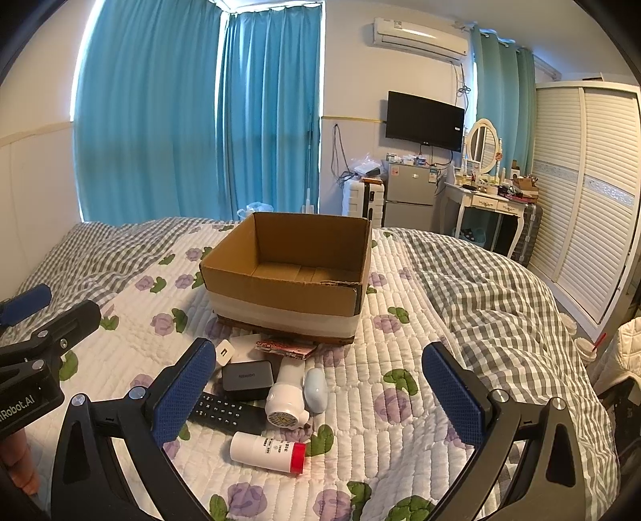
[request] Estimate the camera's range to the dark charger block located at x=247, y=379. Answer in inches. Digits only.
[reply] 10.9
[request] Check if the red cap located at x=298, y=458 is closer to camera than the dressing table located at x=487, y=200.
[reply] yes
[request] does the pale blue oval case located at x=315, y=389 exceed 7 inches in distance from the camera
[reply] yes
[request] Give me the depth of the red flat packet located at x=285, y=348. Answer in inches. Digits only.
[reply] 12.3
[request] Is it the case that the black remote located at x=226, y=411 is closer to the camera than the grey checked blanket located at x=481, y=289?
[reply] yes
